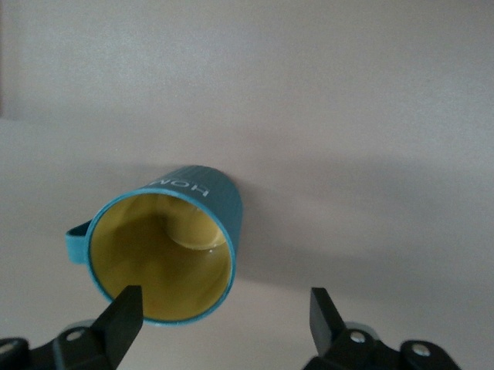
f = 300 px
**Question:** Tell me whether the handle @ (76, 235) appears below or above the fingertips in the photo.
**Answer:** In the photo, the handle @ (76, 235) is above the fingertips.

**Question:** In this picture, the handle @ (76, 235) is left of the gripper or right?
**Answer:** Left, no doubt.

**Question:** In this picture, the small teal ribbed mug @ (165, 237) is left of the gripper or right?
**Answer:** Left, no doubt.

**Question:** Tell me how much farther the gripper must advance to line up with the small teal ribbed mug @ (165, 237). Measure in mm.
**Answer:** Looks like 87 mm.

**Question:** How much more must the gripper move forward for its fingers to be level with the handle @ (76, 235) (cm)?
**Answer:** Approx. 1.8 cm.

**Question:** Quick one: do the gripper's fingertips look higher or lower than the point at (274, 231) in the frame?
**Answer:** In the frame, the gripper's fingertips appear lower than the point at (274, 231).

